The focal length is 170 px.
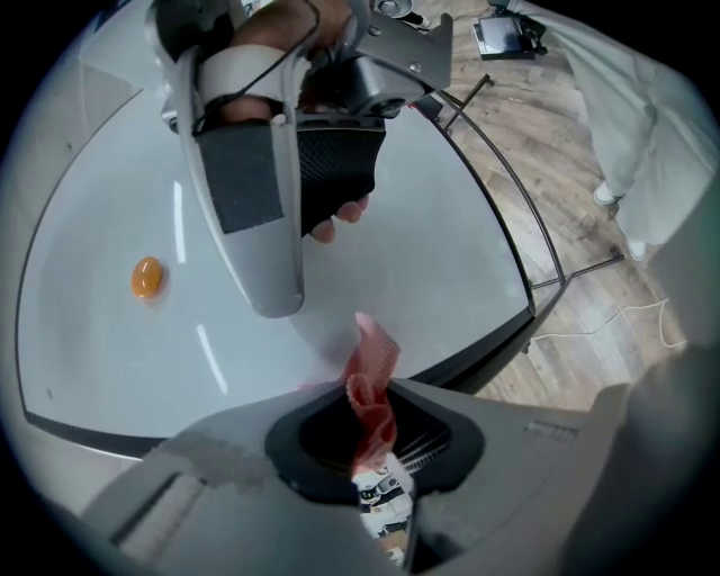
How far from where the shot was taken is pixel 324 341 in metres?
0.123

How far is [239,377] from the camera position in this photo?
4.18 inches

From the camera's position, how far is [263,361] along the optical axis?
4.45 inches

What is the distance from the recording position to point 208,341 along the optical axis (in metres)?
0.105

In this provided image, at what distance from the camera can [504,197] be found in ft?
3.021

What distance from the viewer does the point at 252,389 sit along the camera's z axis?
10.7cm

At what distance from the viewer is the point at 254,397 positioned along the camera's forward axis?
4.20 inches
